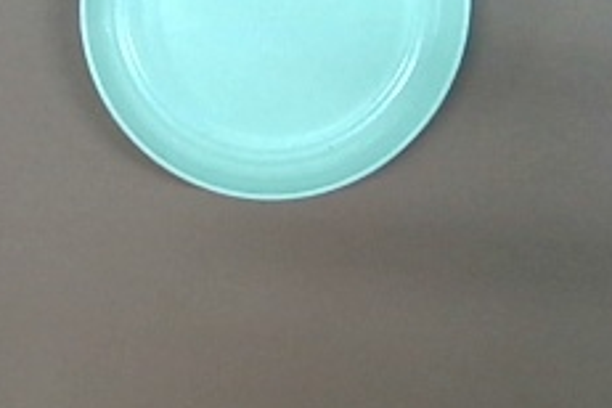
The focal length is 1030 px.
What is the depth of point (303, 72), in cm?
55.5
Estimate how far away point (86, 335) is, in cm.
60.4
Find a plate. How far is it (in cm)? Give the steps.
Position in the image: (279, 3)
Edge pixels: (80, 5), (470, 5)
Size in the image = 470 - 80 = 390 px
True size: about 20.2 cm
Distance = focal length * true size / size in the image = 1030 * 20.2 / 390 = 53.3 cm
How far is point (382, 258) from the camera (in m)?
0.586
